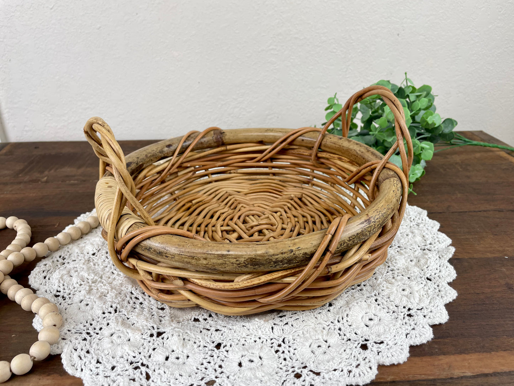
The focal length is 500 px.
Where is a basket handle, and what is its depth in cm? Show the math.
Location: (397, 126)
Endpoints: (346, 103), (413, 158)
Span in pixels = √((413 - 346)² + (158 - 103)²) = 87 px
True span ≈ 8.8 cm
Distance = focal length × true span / span in pixels = 500 × 8.8 / 87 = 50.6 cm
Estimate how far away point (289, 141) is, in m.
0.629
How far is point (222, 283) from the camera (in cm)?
40.7
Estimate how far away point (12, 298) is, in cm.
48.6
